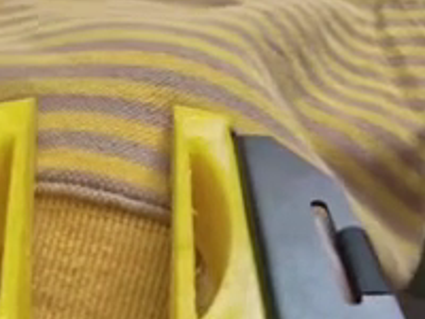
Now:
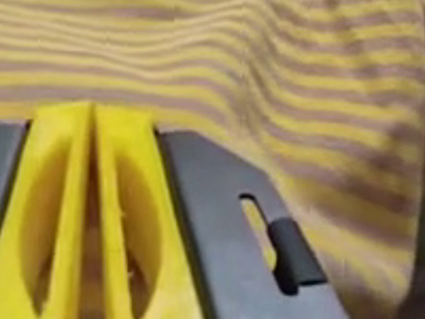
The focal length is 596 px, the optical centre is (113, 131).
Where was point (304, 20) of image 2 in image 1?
[355, 31]
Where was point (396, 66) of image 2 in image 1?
out of view
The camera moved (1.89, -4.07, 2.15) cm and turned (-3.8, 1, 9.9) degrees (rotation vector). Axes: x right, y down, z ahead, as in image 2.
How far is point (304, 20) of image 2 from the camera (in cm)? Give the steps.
In image 1: (355, 31)
Lens distortion: too large to triangulate
Depth by eye ≈ 29.1 cm
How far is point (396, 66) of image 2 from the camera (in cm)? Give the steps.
In image 1: out of view, so can't triangulate
Depth by eye ≈ 26.9 cm
